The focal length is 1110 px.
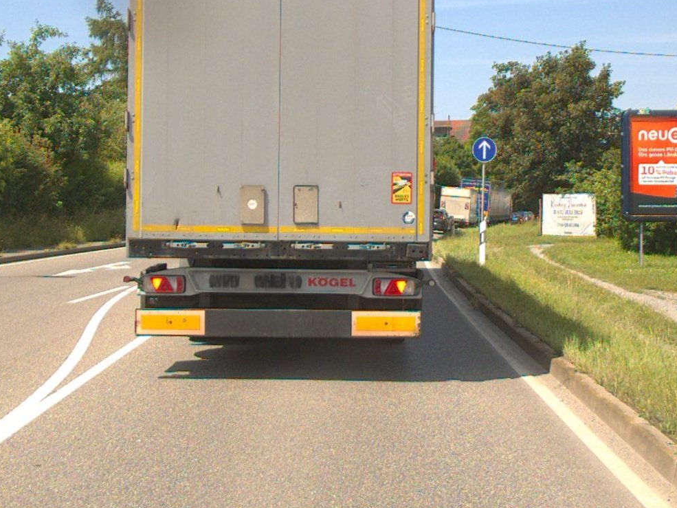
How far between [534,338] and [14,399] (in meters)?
5.19

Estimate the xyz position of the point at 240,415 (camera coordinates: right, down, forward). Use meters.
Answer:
(-0.67, 1.06, 7.74)

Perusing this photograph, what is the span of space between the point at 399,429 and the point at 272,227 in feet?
7.69

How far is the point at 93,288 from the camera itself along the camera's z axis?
18375 mm

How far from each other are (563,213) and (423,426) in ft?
139

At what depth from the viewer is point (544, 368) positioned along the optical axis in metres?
10.2

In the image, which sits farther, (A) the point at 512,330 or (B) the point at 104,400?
(A) the point at 512,330

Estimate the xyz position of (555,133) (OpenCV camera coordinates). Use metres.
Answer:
(10.45, -5.55, 53.06)

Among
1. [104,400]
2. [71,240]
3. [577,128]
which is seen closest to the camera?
[104,400]

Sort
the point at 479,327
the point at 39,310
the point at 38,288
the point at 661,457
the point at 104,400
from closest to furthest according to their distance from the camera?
the point at 661,457 → the point at 104,400 → the point at 479,327 → the point at 39,310 → the point at 38,288

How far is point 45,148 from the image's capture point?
3324 centimetres

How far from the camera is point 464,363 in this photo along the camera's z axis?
1034 centimetres

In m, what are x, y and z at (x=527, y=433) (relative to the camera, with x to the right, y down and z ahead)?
(1.22, 1.11, 7.25)

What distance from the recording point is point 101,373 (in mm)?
9667

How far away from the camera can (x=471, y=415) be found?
26.4 ft

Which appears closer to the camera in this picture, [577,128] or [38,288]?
[38,288]

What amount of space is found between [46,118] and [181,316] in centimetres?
2634

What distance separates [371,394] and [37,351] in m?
4.00

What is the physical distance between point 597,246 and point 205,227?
31.8 meters

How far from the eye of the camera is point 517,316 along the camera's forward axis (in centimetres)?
1324

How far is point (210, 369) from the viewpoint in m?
9.71

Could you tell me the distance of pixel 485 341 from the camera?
12106 millimetres

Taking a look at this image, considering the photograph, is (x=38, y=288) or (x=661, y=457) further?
(x=38, y=288)
